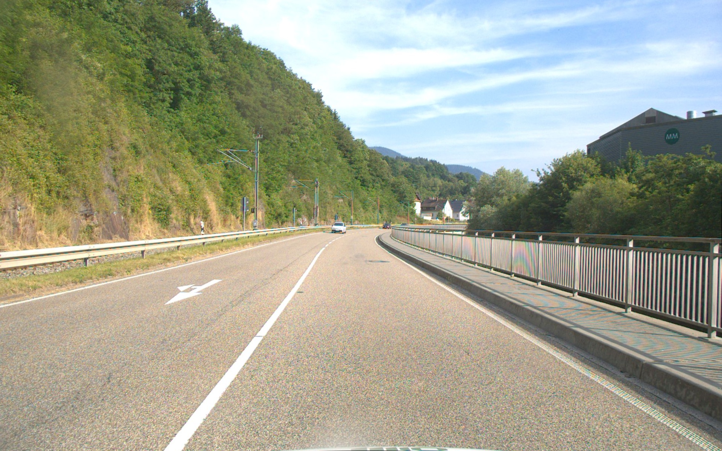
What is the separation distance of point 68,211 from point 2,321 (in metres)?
26.2

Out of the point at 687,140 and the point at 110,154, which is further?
the point at 687,140

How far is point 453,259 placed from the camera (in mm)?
24969

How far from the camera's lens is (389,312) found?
10551mm

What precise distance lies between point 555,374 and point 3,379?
17.6 feet

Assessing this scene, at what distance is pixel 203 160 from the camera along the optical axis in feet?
228

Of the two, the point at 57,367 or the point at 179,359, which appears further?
the point at 179,359

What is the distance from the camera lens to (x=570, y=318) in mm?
8831

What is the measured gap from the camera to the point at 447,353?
7.21 metres

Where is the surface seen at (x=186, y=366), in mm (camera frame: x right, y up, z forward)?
(-1870, -1433, 6297)

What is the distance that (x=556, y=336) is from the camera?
857cm

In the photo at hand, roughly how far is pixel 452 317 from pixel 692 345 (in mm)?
3925

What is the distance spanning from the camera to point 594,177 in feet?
223

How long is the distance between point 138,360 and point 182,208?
171ft

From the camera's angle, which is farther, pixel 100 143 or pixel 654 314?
pixel 100 143

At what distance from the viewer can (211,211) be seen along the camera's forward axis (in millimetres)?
64517

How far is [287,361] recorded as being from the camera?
265 inches

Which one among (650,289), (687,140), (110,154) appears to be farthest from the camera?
(687,140)

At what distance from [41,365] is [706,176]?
48286mm

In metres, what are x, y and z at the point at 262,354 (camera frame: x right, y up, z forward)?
(-1.20, -1.45, 6.99)

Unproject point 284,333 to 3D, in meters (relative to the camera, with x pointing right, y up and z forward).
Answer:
(-1.14, -1.48, 8.39)

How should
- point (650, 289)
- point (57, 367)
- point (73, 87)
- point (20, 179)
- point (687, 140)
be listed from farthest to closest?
point (687, 140) → point (73, 87) → point (20, 179) → point (650, 289) → point (57, 367)

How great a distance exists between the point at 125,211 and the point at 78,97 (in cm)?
758
